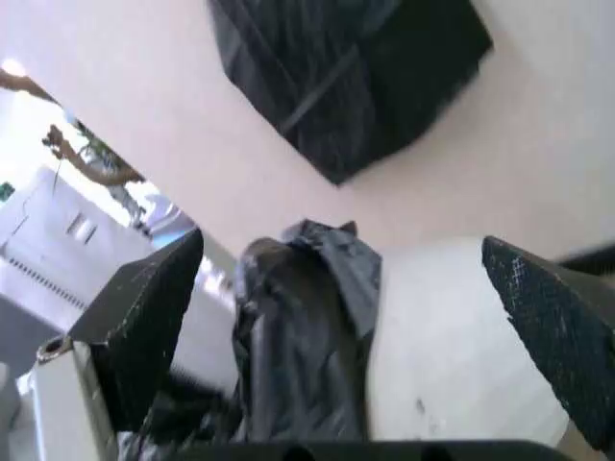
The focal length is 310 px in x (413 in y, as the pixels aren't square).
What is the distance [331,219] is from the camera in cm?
66.8

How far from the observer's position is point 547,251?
55.2 cm

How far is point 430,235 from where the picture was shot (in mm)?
617
